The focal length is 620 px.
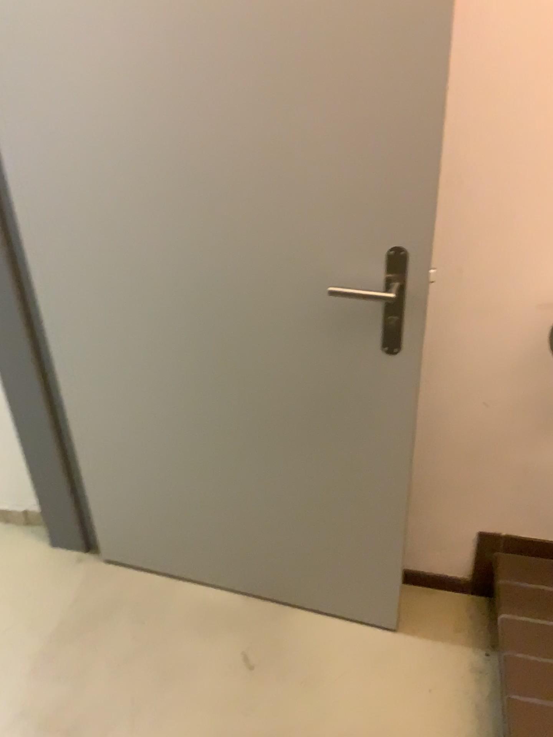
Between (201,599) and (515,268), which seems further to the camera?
(201,599)

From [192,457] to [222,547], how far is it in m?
0.32

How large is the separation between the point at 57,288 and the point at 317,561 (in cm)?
97

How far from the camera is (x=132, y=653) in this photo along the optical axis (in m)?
1.65

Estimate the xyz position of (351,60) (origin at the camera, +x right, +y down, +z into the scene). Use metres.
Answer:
(0.13, -0.50, 1.04)

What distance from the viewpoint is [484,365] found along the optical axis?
1434 mm

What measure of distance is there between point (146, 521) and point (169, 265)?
32.6 inches

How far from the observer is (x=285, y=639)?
66.1 inches

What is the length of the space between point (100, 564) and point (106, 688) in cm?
43

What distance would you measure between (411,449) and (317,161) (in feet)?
2.25

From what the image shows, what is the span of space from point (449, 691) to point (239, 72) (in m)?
1.49

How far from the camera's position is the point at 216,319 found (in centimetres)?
138

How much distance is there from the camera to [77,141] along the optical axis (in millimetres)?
1269

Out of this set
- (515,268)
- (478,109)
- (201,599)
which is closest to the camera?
(478,109)

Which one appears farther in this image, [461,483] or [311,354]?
[461,483]

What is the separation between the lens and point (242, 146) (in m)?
1.16

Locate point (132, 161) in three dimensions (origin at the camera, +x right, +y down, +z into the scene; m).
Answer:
(-0.29, -0.40, 1.25)

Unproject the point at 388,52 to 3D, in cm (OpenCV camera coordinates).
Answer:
(19, -51, 102)

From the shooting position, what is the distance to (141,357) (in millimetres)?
1505

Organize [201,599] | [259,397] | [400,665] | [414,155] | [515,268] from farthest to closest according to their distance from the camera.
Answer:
[201,599] > [400,665] > [259,397] > [515,268] > [414,155]

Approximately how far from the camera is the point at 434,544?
1.74 m

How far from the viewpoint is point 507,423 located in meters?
1.50

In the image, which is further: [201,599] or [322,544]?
[201,599]
